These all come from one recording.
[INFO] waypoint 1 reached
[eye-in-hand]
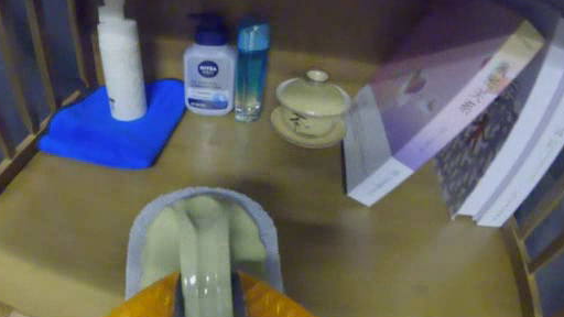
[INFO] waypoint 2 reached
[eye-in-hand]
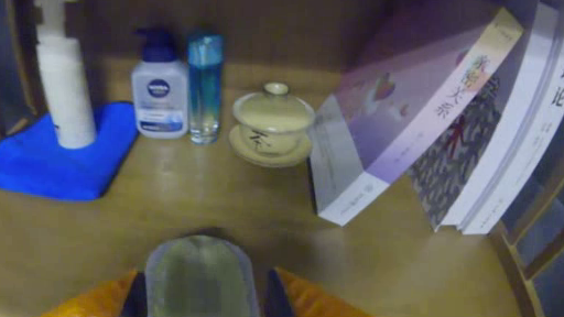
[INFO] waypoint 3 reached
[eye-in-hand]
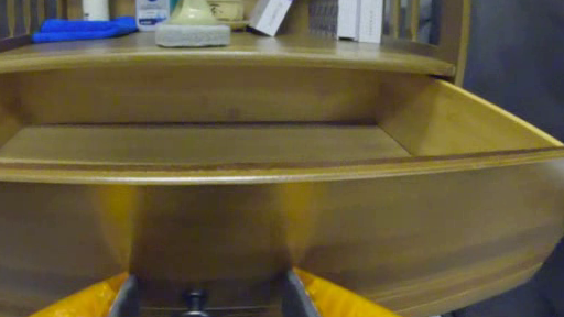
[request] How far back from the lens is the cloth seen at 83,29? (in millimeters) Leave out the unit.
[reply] 417
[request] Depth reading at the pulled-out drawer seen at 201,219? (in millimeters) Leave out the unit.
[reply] 123
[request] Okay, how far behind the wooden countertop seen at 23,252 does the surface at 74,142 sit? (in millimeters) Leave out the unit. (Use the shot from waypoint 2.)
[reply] 97
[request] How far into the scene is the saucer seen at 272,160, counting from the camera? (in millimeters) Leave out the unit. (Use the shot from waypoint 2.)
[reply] 348
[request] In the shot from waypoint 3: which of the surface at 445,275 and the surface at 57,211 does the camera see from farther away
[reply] surface at 445,275
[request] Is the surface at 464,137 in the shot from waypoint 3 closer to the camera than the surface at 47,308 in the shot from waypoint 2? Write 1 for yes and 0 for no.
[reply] 0
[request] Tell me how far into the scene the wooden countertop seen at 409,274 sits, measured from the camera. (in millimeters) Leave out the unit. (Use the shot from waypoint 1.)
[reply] 275
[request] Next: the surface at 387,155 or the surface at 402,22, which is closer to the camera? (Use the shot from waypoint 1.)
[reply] surface at 387,155
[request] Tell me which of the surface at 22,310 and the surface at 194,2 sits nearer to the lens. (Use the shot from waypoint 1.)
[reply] surface at 22,310
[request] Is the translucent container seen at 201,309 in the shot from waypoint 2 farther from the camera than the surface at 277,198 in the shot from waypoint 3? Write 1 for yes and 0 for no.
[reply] 1
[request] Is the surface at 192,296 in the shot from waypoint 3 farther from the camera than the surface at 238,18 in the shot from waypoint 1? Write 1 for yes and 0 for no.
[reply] 0
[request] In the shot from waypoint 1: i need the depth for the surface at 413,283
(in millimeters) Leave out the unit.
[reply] 268
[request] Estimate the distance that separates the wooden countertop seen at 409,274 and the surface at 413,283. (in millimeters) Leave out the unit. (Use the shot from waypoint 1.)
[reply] 10
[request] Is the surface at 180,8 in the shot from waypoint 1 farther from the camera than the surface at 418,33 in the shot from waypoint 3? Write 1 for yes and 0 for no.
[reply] 0
